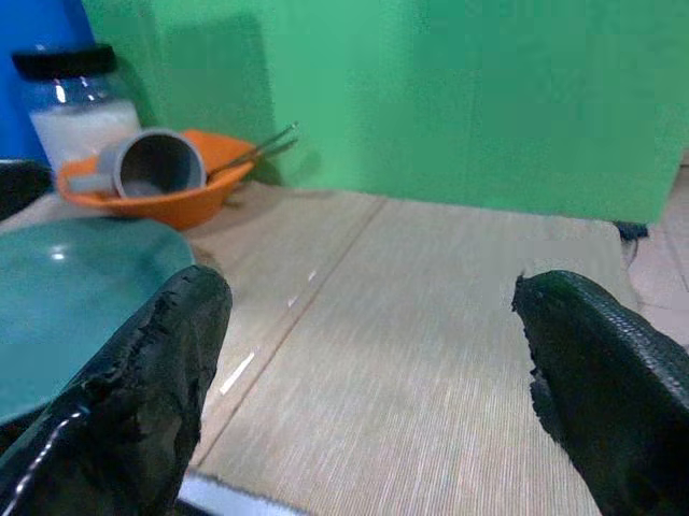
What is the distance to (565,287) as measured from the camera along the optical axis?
0.08 meters

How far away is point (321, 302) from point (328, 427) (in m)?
0.11

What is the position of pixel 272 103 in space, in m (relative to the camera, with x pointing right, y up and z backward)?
(-0.079, 0.165, -0.481)

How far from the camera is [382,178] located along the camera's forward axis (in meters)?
0.48

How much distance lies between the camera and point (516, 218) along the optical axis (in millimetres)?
443

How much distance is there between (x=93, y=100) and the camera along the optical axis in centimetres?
49.9

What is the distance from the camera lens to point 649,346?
0.212 feet

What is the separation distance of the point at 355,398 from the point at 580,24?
13.36 inches

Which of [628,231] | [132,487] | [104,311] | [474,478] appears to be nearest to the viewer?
[132,487]

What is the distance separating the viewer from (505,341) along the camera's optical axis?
0.993 feet

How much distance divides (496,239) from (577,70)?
15.8 centimetres

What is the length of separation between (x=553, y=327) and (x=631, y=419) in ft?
0.07

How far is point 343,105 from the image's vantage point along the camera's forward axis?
17.85 inches

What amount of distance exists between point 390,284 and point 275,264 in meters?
0.10

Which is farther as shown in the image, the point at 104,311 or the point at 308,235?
the point at 308,235

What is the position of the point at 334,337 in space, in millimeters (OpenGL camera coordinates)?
(-8, -59, -311)

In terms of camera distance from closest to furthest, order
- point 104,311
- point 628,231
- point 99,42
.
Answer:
point 104,311 < point 628,231 < point 99,42

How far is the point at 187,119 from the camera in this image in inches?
20.94

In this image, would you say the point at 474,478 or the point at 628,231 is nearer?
the point at 474,478

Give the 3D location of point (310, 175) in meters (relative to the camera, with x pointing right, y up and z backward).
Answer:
(-0.040, 0.090, -0.508)

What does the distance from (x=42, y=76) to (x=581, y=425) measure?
0.57m

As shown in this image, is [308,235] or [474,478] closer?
[474,478]

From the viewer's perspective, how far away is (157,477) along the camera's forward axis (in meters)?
0.07
